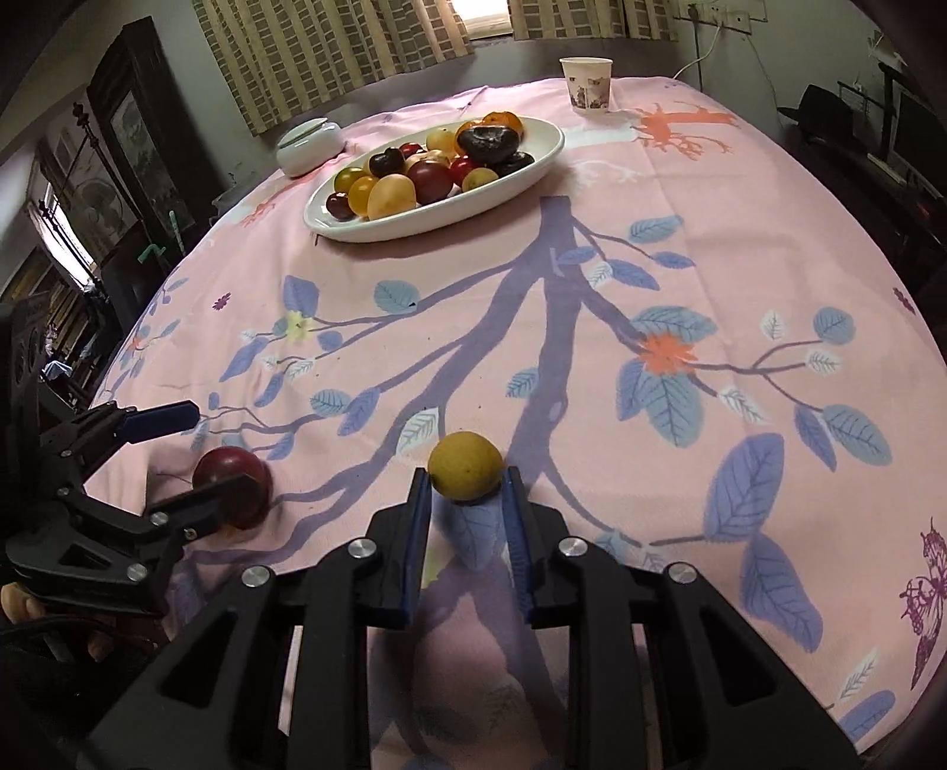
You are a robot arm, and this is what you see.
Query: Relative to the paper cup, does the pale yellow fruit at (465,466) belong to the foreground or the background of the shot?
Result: the foreground
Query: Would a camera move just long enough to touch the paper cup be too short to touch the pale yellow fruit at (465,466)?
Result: no
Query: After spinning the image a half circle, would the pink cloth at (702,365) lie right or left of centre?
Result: left
